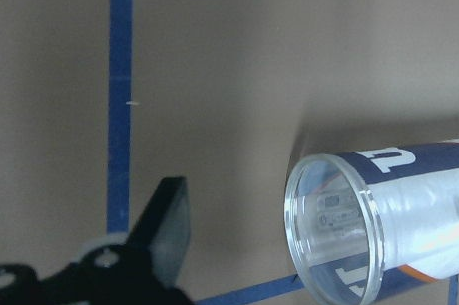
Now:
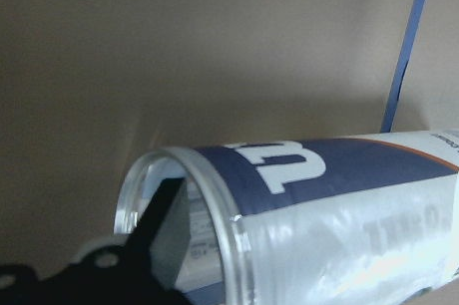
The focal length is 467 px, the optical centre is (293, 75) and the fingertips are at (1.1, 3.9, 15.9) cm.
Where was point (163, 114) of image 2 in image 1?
[307, 134]
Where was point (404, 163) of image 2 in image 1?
out of view
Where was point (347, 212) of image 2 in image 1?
[434, 184]
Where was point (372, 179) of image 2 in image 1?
[450, 164]
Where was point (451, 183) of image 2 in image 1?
out of view
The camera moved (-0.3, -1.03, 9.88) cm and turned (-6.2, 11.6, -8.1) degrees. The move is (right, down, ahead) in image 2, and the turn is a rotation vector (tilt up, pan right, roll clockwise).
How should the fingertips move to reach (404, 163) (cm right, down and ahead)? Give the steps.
Match in image 1: out of view, so can't triangulate
Estimated depth ≈ 19.1 cm
Right of the camera = (x - centre x) · depth / focal length = (404 - 293) · 19.1 / 467 = 4.5 cm
Down from the camera = (y - centre y) · depth / focal length = (163 - 75) · 19.1 / 467 = 3.6 cm
From the fingertips = (right, down, depth) - fingertips = (4.5, 3.6, 19.1) - (1.1, 3.9, 15.9) = (3.4, -0.3, 3.2) cm
Is that point where the fingertips would close? no
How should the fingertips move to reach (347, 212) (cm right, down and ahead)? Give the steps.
Match in image 1: (434, 184)
Lens distortion: small
Without the rotation = (434, 184) rotated by (6.2, -11.6, 8.1) degrees = (322, 140)
Parallax in y = 140 - 212 = -72 px
Pixels from centre = 140 - 75 = 65 px
Depth = (focal length · move down - pixels from centre · move ahead) / parallax = (467 · (-1.03) - 65 · 9.88) / (-72) = (-481.01 - 642.2) / (-72) = -1123.21 / (-72) = 15.6 cm
Right of the camera = (x - centre x) · depth / focal length = (347 - 293) · 15.6 / 467 = 1.8 cm
Down from the camera = (y - centre y) · depth / focal length = (212 - 75) · 15.6 / 467 = 4.6 cm
From the fingertips = (right, down, depth) - fingertips = (1.8, 4.6, 15.6) - (1.1, 3.9, 15.9) = (0.7, 0.7, -0.3) cm
Is that point where the fingertips would close? yes
